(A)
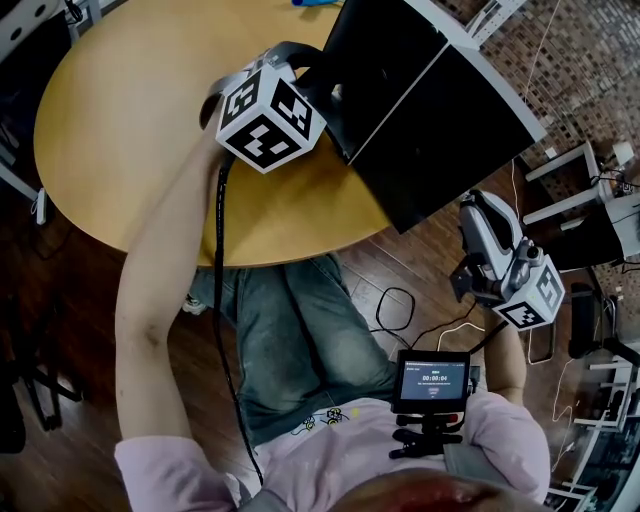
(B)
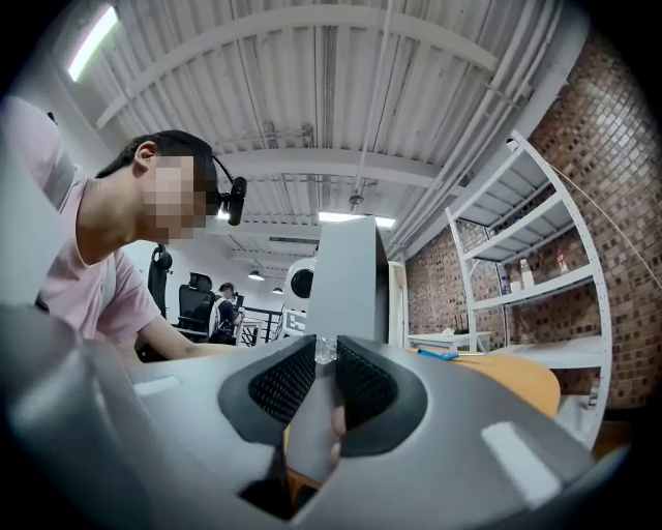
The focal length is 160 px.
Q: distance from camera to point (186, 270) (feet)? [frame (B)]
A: 9.7 ft
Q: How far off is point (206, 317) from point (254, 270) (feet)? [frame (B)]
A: 11.7 ft
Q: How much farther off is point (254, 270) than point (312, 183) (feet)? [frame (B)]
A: 7.4 ft
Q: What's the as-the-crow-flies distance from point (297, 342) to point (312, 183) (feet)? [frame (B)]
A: 8.6 ft
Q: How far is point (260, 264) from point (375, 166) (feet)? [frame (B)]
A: 14.1 ft
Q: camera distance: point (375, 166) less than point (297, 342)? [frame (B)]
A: No
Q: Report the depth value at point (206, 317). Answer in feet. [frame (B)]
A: 4.1 ft
